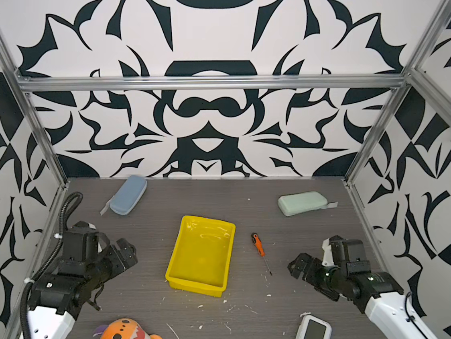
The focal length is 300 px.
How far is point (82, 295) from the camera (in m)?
0.525
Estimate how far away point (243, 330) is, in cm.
85.8
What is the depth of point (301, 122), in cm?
109.5
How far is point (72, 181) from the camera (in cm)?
124.4
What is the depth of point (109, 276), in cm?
67.3
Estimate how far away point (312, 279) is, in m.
0.741
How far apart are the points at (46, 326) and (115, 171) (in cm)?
87.1
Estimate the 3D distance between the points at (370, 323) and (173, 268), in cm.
52.5
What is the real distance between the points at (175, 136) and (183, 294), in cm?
57.3
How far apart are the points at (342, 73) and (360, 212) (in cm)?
53.0
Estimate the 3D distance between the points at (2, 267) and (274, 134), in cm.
100.8
